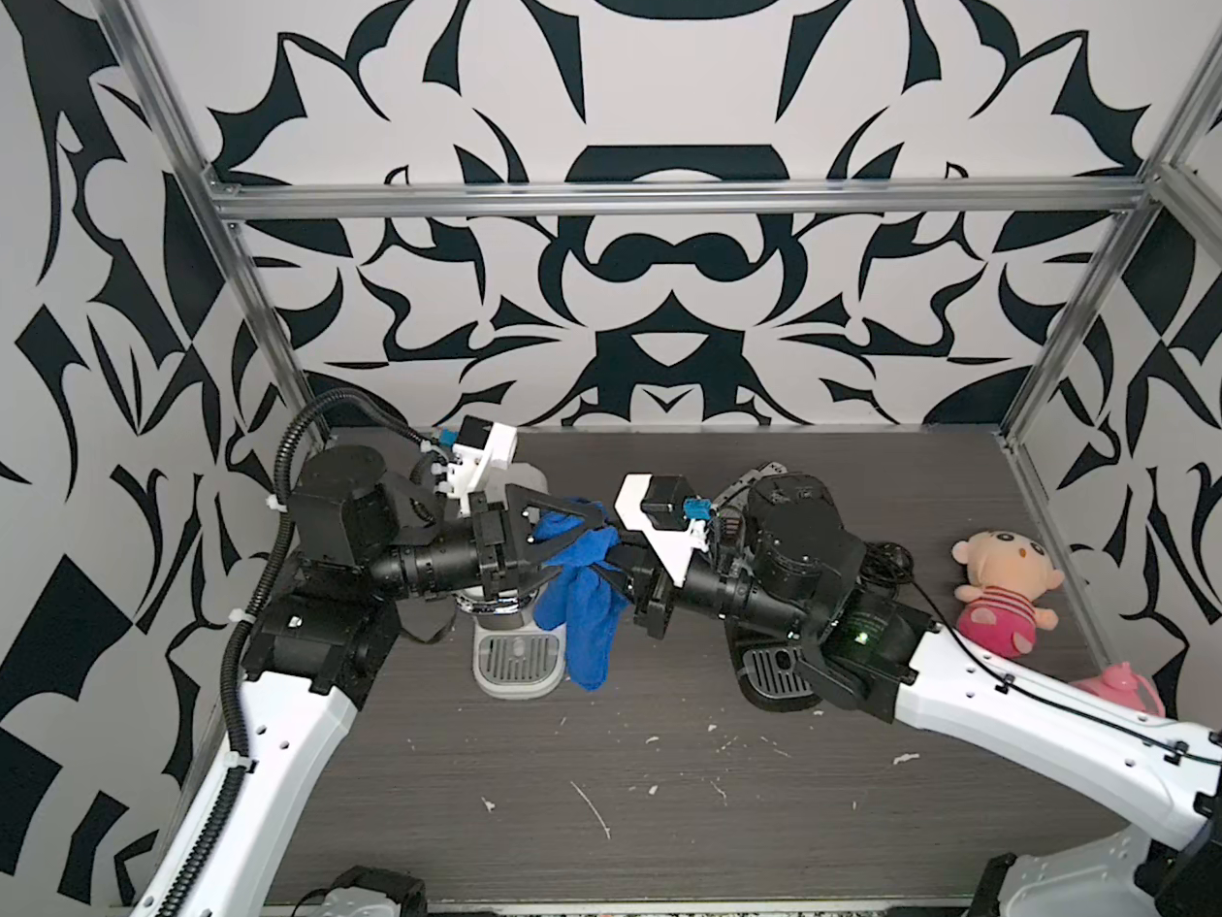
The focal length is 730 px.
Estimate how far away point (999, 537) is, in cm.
98.8
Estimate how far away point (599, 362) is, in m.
1.147
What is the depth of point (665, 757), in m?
0.887
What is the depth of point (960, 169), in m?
0.931
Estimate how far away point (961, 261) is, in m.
1.031
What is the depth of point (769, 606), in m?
0.530
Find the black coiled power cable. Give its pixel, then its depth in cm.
(884, 566), 102.5 cm
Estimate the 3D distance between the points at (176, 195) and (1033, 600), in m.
1.201
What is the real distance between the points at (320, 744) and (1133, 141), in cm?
110.1
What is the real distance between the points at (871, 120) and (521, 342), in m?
0.566
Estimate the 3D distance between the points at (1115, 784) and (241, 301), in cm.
111.9
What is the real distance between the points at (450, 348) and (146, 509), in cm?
46.8
